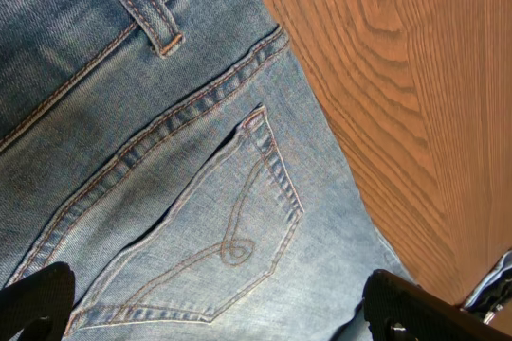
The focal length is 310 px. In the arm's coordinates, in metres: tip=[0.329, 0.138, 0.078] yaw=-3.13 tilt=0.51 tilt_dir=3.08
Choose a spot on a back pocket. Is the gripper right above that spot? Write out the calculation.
Back pocket: pixel (220, 236)
Where the gripper would land: (136, 164)
Gap right in the picture ~ 0.052 m
Gap up in the picture ~ -0.070 m
Picture right, in the arm's axes = (cos(yaw), sin(yaw)) = (cos(-3.13), sin(-3.13)) = (-1.000, -0.012)
Picture up, in the arm's axes = (-sin(yaw), cos(yaw)) = (0.012, -1.000)
Move = gap right * picture right + gap up * picture up = 0.052 * (-1.000, -0.012) + (-0.070) * (0.012, -1.000) = (-0.053, 0.069) m
New position = tip + move = (0.329, 0.138) + (-0.053, 0.069) = (0.276, 0.207) m
Distance to move = sqrt((-0.053)**2 + 0.069**2) = 0.087 m
Lined up (within 0.02 m)? 0.087 >= 0.02, so no
